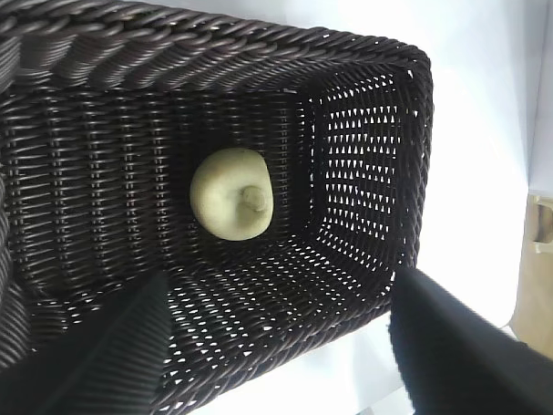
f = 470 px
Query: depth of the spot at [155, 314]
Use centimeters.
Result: 9.9 cm or so.
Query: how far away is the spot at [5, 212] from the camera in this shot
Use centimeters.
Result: The spot at [5, 212] sits about 25.0 cm away.
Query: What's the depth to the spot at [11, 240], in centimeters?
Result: Approximately 25.5 cm.
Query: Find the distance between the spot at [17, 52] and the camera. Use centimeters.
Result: Depth: 17.9 cm.
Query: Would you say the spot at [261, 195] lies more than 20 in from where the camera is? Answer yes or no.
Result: No.
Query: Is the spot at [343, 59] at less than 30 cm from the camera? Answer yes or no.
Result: Yes.
